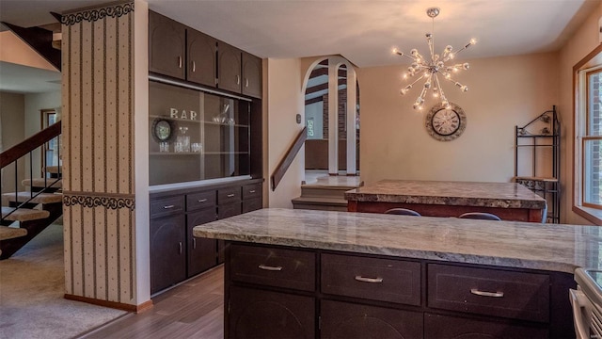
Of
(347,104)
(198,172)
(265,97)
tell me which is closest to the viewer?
(198,172)

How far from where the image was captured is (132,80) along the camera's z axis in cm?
320

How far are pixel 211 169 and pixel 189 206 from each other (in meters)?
0.81

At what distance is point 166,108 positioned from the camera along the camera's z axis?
12.8 ft

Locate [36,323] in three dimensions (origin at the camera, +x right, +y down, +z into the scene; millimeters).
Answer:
(-1966, 1142, 2979)

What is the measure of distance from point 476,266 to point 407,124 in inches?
176

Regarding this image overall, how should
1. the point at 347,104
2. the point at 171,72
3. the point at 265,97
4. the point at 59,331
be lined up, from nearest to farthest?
the point at 59,331, the point at 171,72, the point at 265,97, the point at 347,104

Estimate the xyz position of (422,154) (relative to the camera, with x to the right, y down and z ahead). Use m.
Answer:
(1.72, -0.21, 5.66)

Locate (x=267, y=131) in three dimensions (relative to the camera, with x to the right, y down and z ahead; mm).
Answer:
(-439, -501, 5277)

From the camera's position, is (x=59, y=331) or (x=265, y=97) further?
(x=265, y=97)

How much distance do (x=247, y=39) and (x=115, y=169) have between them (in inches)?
77.5

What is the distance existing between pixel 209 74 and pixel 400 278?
326 cm

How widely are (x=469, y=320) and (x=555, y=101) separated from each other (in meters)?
4.58

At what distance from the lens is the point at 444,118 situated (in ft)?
18.0

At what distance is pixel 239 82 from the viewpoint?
4.74 meters

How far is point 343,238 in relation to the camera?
5.53 feet

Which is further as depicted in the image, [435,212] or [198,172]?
[198,172]

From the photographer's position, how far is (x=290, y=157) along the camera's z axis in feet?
18.8

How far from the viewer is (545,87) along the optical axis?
5031 mm

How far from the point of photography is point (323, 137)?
48.0 feet

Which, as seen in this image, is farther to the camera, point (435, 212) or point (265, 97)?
point (265, 97)

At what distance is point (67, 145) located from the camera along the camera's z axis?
3459 millimetres

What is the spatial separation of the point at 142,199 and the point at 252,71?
7.85ft
